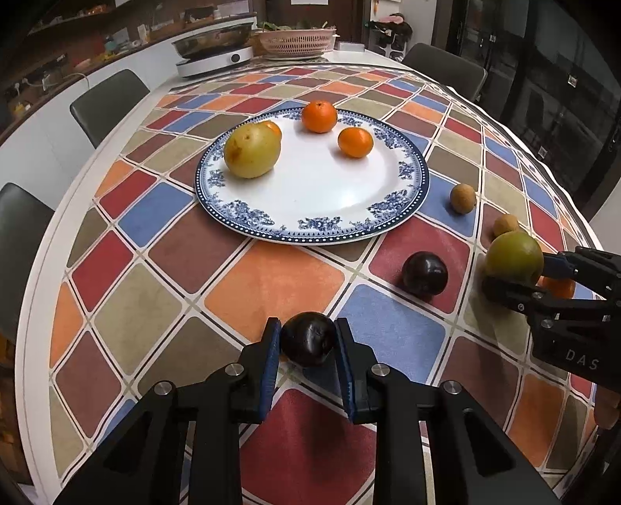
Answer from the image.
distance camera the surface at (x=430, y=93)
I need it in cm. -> 41.2 cm
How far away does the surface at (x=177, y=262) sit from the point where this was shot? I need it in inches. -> 6.3 in
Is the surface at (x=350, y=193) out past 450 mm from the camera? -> no
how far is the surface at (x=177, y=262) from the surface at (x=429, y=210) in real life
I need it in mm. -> 208 mm
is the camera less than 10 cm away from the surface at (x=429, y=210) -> no
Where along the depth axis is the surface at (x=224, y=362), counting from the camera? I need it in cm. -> 12.1 cm
